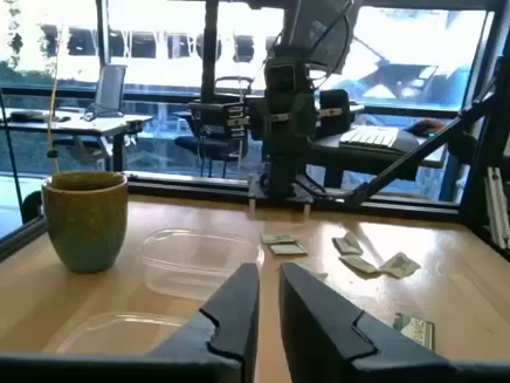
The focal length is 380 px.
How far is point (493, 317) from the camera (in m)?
0.425
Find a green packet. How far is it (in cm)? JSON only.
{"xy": [418, 328], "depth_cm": 40.0}
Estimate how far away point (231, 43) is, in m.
2.790
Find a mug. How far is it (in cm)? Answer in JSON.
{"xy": [84, 195], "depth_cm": 42.5}
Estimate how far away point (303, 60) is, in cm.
61.1
